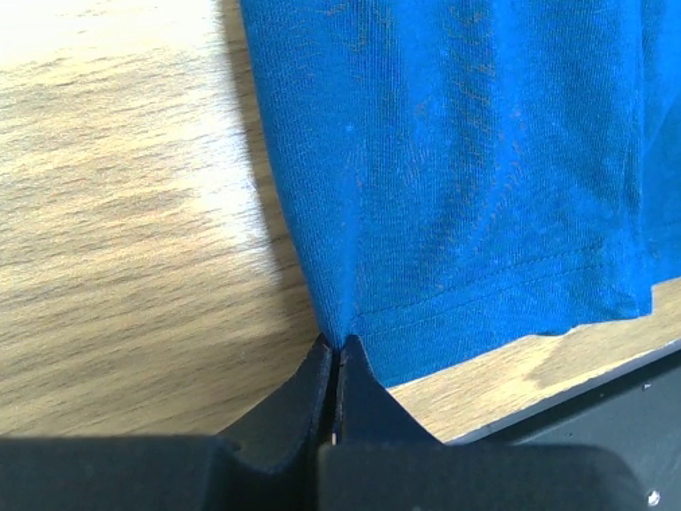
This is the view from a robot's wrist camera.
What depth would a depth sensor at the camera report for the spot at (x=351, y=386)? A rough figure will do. Roughly 10 cm
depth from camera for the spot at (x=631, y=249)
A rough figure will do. Roughly 18 cm
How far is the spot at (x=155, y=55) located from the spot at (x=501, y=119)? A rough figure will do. Roughly 9 cm
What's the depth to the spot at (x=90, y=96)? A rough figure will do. Roughly 11 cm
